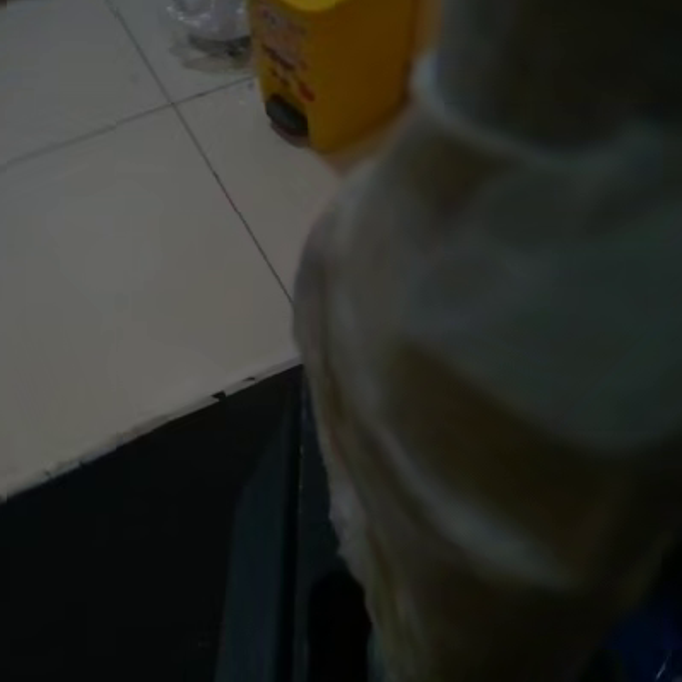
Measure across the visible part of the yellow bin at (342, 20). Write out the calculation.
Real span ≈ 22.4 cm
Edge pixels: (253, 40), (415, 5)
Span in pixels = √((415 − 253)² + (40 − 5)²) = 166 px
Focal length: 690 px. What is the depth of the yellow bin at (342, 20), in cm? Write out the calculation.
Distance from the camera = focal length × real span / span in pixels = 690 × 22.4 / 166 = 93.1 cm
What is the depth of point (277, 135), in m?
1.053
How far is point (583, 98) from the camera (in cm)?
4.5
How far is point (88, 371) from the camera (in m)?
0.841
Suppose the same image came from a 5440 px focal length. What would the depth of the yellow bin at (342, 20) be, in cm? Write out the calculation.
Distance from the camera = focal length × real span / span in pixels = 5440 × 22.4 / 166 = 734.1 cm
